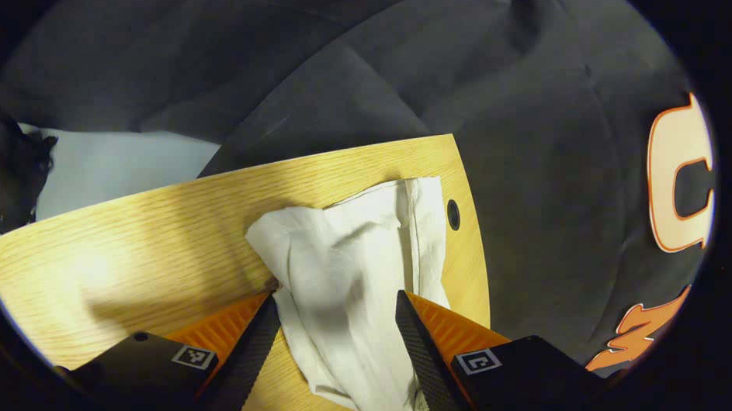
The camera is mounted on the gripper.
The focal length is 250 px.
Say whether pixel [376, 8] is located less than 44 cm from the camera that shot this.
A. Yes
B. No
A

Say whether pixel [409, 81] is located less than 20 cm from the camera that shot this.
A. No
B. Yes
A

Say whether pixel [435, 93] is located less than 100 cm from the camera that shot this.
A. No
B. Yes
B

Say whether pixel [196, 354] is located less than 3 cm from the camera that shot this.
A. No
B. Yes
A

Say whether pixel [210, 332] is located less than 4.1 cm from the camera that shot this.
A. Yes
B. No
B

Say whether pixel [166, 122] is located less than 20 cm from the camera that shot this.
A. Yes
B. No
B

